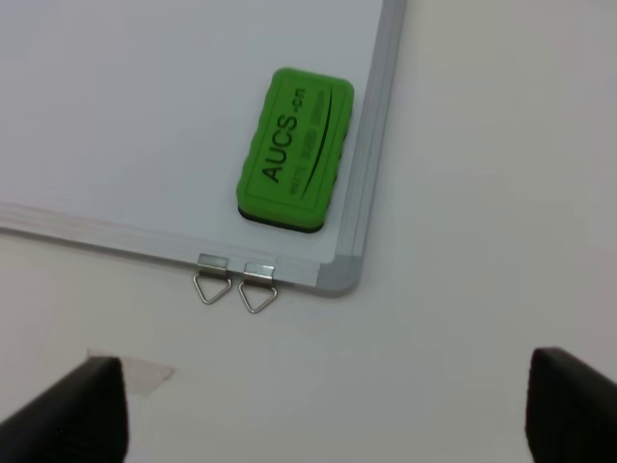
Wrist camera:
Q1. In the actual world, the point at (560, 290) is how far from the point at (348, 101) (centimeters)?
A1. They're about 17.4 cm apart.

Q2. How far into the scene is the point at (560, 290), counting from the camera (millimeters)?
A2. Approximately 359 mm.

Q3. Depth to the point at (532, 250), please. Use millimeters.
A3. The depth is 367 mm.

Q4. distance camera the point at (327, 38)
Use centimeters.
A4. 41.5 cm, roughly.

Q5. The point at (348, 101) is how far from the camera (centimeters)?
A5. I'd say 37.1 cm.

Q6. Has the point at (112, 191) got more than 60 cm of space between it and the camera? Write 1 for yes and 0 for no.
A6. 0

